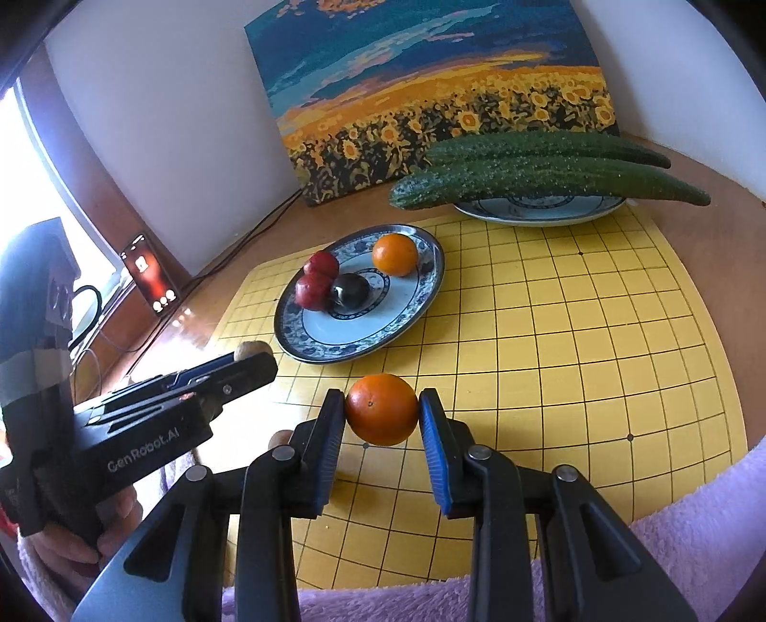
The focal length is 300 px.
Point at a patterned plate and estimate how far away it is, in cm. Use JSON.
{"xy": [551, 210], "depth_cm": 20.6}
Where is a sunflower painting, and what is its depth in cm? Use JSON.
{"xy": [365, 83], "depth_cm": 30.8}
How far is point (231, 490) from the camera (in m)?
0.063
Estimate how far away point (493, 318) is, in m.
0.176
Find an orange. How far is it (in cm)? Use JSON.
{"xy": [381, 405], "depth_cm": 10.7}
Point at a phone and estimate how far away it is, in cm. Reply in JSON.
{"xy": [139, 258], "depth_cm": 40.0}
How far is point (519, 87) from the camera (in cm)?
25.9
